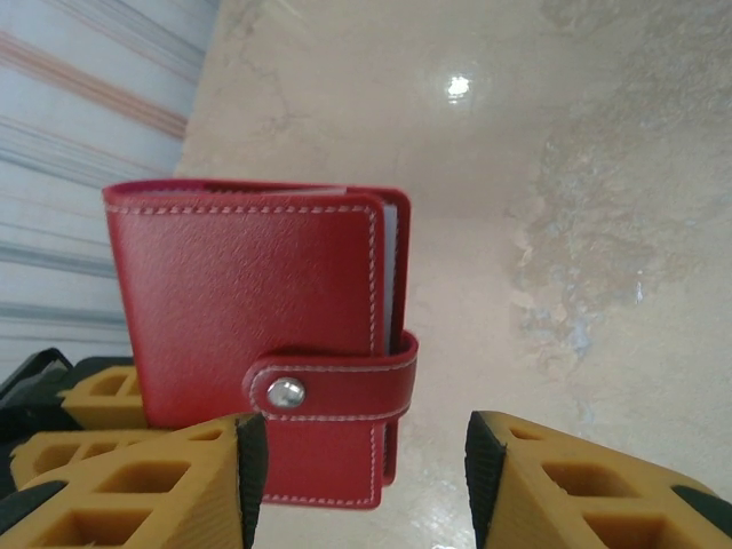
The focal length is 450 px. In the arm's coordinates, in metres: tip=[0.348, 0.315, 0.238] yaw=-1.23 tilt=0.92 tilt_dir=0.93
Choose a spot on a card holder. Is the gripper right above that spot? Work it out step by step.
Card holder: at (257, 332)
Where the gripper would land: (589, 403)
Gap right in the picture ≈ -0.033 m
Gap up in the picture ≈ 0.023 m
Picture right, in the arm's axes = (cos(yaw), sin(yaw)) = (cos(-1.23), sin(-1.23)) = (0.334, -0.942)
Picture up, in the arm's axes = (-sin(yaw), cos(yaw)) = (0.942, 0.334)
Move = gap right * picture right + gap up * picture up = -0.033 * (0.334, -0.942) + 0.023 * (0.942, 0.334) = (0.011, 0.039) m
Target = tip + move = (0.348, 0.315) + (0.011, 0.039) = (0.359, 0.354) m
Length of the move = sqrt(0.011^2 + 0.039^2) = 0.041 m
Lined up (within 0.02 m)? 0.041 >= 0.02, so no
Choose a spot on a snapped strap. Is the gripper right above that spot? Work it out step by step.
Snapped strap: at (333, 383)
Where the gripper would land: (589, 403)
Gap right in the picture ≈ -0.023 m
Gap up in the picture ≈ 0.010 m
Picture right, in the arm's axes = (cos(yaw), sin(yaw)) = (cos(-1.23), sin(-1.23)) = (0.334, -0.942)
Picture up, in the arm's axes = (-sin(yaw), cos(yaw)) = (0.942, 0.334)
Move = gap right * picture right + gap up * picture up = -0.023 * (0.334, -0.942) + 0.010 * (0.942, 0.334) = (0.002, 0.025) m
Target = tip + move = (0.348, 0.315) + (0.002, 0.025) = (0.350, 0.340) m
Length of the move = sqrt(0.002^2 + 0.025^2) = 0.025 m
Lined up (within 0.02 m)? 0.025 >= 0.02, so no
